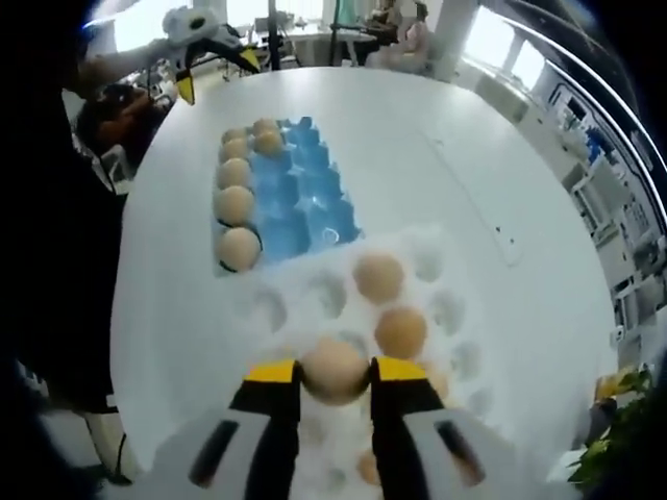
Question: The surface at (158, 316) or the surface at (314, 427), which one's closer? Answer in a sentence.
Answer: The surface at (314, 427) is nearer.

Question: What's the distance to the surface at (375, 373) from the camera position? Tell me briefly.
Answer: About 9.0 cm from the camera.

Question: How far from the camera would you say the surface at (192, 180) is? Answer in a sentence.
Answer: It's 25.9 cm away.

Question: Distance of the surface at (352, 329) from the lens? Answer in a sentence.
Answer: It's roughly 16.5 cm from the lens.

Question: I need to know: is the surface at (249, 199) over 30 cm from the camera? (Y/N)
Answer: N

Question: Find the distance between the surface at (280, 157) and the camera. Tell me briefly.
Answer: Maybe 24.1 cm.

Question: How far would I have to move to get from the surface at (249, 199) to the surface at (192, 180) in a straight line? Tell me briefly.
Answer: Approximately 15.4 cm.

